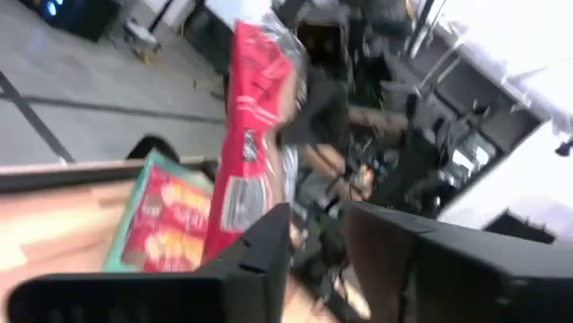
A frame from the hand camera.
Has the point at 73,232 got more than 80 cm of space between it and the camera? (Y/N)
N
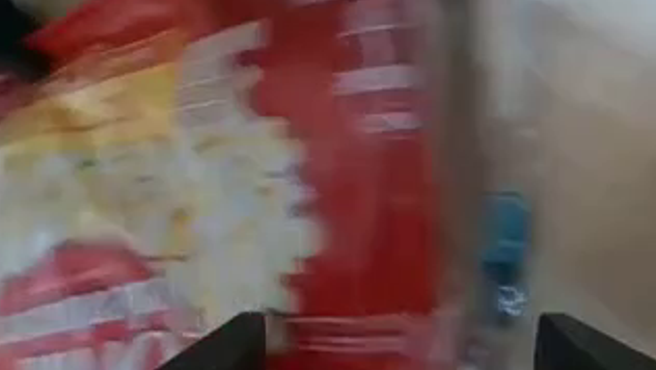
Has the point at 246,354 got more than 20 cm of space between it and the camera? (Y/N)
N
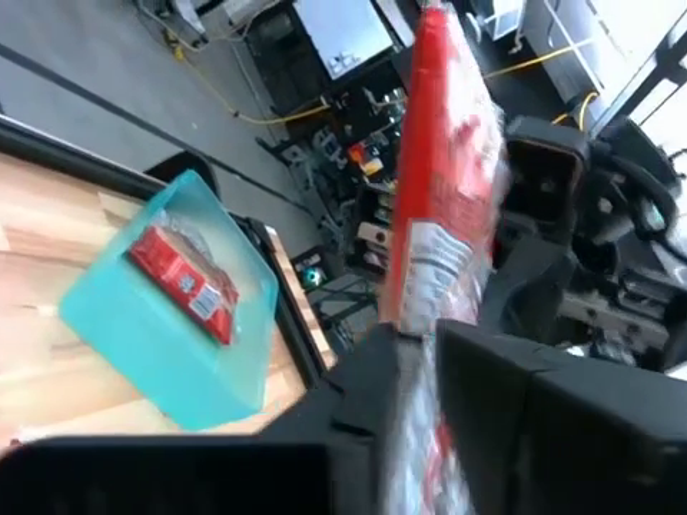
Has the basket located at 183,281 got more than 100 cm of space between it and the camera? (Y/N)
N
